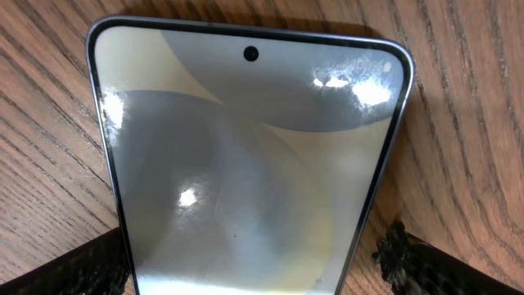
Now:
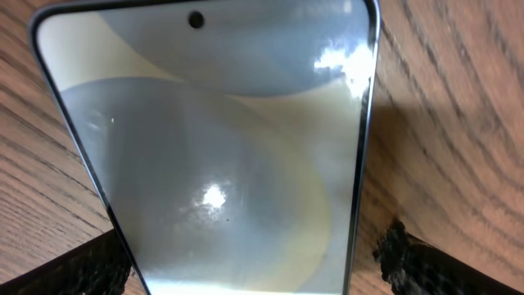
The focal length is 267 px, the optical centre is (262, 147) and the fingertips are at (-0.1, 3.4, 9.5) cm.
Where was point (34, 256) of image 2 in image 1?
[34, 247]
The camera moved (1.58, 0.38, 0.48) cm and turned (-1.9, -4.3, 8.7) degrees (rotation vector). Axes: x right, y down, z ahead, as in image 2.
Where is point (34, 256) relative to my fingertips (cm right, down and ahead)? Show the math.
In image 1: (34, 247)
Lens distortion: small
With the camera's turn undone = (34, 247) rotated by (1.9, 4.3, -8.7) degrees = (85, 261)
Shift in x = 85 - 34 = 51 px
Pixels from centre = 85 - 262 = -177 px
Depth = (focal length * move right - pixels from centre * move ahead) / shift = (267 * 1.58 - (-177) * 0.48) / 51 = (421.86 - (-84.96)) / 51 = 506.82 / 51 = 9.9 cm
Right of the camera = (x - centre x) * depth / focal length = (34 - 262) * 9.9 / 267 = -8.5 cm
Down from the camera = (y - centre y) * depth / focal length = (256 - 147) * 9.9 / 267 = 4.0 cm
Offset = (right, down, depth) - fingertips = (-8.5, 4.0, 9.9) - (-0.1, 3.4, 9.5) = (-8.4, 0.6, 0.4) cm
Would the fingertips close on that exact spot? no
